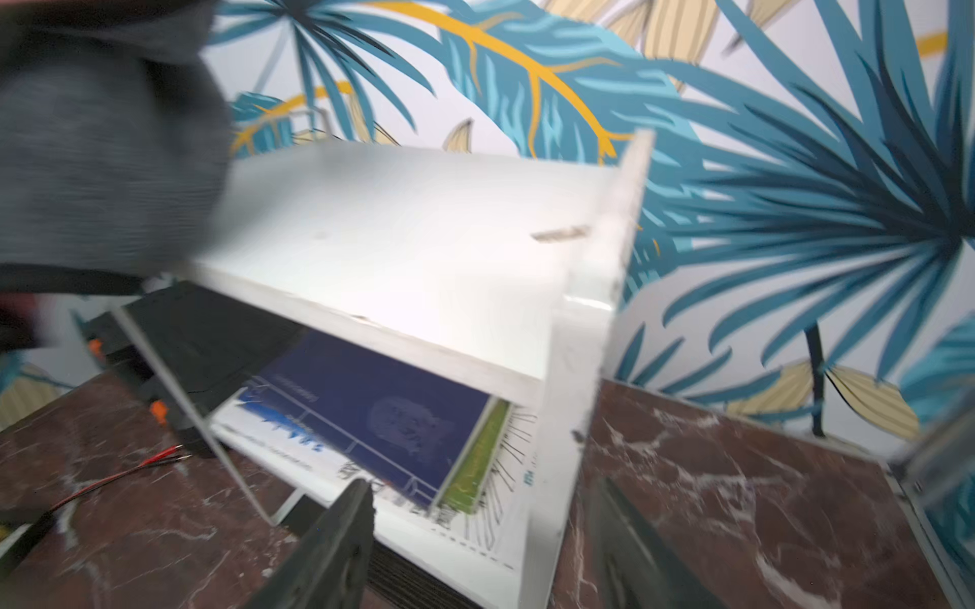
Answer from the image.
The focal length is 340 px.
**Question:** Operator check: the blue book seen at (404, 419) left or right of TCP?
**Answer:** Left, no doubt.

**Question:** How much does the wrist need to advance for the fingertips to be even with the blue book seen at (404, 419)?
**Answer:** Approx. 12.1 centimeters.

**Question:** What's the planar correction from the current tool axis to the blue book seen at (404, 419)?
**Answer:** The gripper should go 5.5 centimeters left and 9.4 centimeters down.

